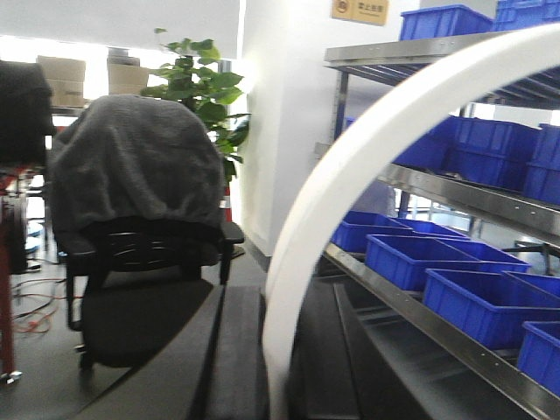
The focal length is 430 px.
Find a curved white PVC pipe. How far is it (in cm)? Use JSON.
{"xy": [500, 60], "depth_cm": 7.4}
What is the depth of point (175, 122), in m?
1.73
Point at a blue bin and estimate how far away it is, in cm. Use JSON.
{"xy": [539, 354], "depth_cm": 130.3}
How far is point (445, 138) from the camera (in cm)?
215.3
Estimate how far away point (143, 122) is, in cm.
167.7
